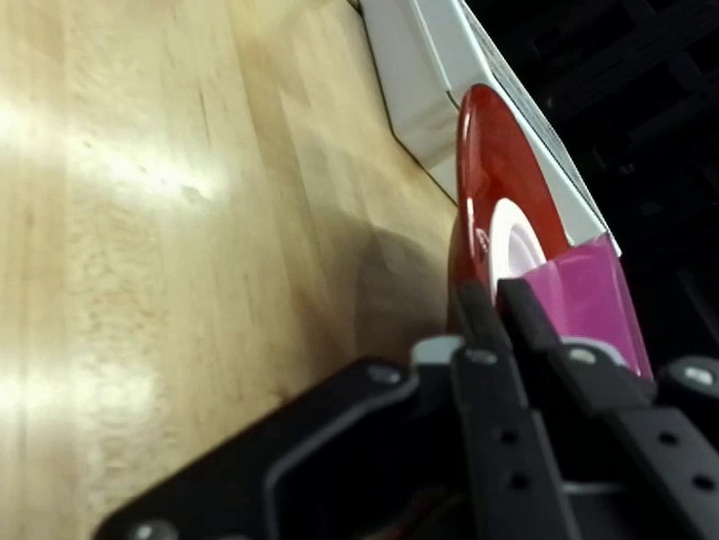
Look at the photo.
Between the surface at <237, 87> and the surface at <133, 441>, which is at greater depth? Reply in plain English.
The surface at <237, 87> is further.
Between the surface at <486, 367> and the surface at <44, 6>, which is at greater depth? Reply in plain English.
The surface at <44, 6> is further.
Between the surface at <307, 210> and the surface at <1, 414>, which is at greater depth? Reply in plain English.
The surface at <307, 210> is further.
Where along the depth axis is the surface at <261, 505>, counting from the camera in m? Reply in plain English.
Somewhere near 0.089 meters.
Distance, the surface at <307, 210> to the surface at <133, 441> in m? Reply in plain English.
Approximately 0.129 meters.
